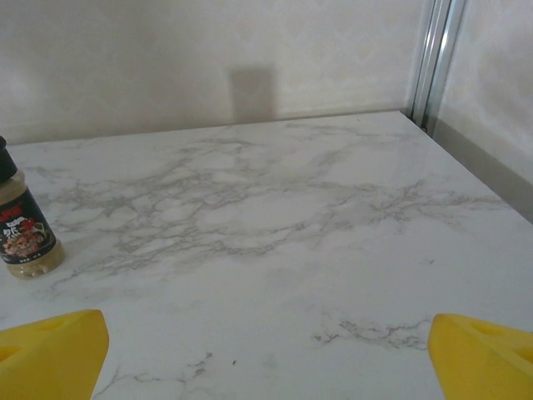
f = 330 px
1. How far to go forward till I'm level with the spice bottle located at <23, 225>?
132 millimetres
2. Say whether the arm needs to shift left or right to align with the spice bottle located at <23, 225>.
left
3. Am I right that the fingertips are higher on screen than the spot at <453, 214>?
no
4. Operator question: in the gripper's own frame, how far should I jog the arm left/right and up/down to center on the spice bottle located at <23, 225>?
left by 175 millimetres, down by 40 millimetres
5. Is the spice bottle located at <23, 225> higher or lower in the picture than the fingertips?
higher
